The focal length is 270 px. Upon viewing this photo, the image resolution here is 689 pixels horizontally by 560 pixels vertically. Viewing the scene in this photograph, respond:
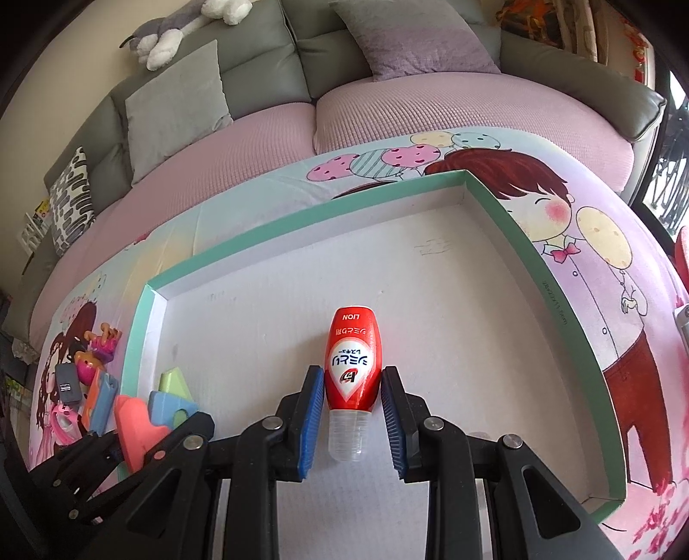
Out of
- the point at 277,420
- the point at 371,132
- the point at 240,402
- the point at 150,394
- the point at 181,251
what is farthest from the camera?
the point at 371,132

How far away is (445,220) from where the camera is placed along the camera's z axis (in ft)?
0.595

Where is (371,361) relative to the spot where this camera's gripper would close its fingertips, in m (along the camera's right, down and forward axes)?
(0.009, -0.010, -0.008)

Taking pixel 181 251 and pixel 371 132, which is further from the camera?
pixel 371 132

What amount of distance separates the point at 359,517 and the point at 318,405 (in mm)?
67

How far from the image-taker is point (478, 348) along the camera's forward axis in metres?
0.130

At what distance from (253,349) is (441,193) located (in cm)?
17.3

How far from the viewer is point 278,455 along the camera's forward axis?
69mm

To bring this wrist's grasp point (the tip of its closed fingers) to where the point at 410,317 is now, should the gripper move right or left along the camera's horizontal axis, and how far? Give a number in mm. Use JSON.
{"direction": "right", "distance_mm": 34}

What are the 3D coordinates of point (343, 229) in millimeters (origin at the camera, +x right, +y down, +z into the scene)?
(-4, -56, 194)

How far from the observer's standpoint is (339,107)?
43.8 cm

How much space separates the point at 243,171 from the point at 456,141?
0.318 meters

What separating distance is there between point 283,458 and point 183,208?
0.427m

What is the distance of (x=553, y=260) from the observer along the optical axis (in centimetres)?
13.9

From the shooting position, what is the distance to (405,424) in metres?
0.078

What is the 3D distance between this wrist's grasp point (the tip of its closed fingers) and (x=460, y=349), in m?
0.060

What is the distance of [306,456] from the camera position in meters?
0.073

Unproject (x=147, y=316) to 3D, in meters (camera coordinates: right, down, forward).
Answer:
(-0.181, 0.011, 0.188)

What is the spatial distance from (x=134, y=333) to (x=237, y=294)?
0.340 feet

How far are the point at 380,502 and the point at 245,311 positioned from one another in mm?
151

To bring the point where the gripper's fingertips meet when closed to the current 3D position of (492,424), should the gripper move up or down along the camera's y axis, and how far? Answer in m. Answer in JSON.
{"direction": "down", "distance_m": 0.023}

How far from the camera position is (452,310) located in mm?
145

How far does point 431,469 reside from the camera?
0.212ft

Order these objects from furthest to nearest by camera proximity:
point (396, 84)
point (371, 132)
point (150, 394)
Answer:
point (396, 84), point (371, 132), point (150, 394)

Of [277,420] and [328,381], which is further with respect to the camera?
[328,381]

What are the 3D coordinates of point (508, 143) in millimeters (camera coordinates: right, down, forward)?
(187, -189, 227)

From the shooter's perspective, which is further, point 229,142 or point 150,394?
point 229,142
